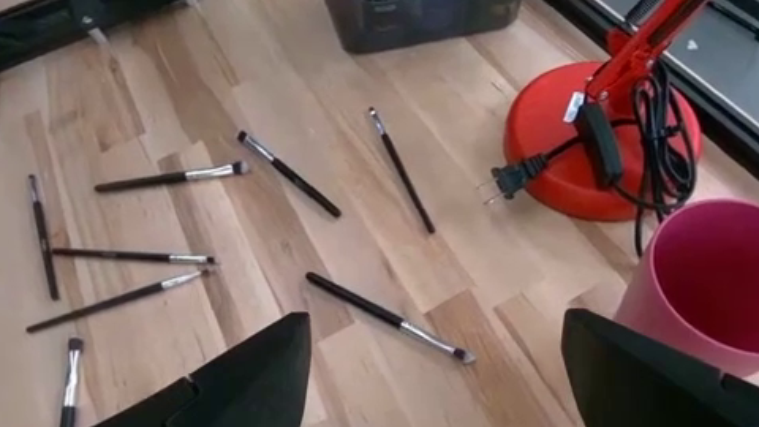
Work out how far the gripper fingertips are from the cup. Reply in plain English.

Distance from the fingertips to the cup: 232 mm.

